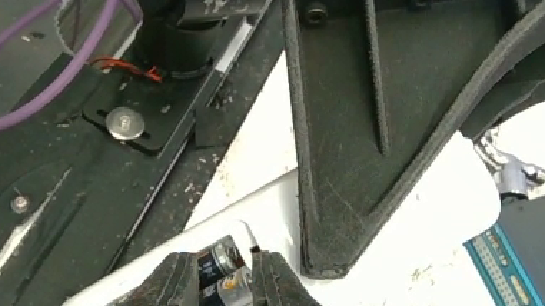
### how far left or right do the fingers have to go to be in line with the slim battery @ (231, 295)
Answer in centimetres.
Around 0.1 centimeters to the right.

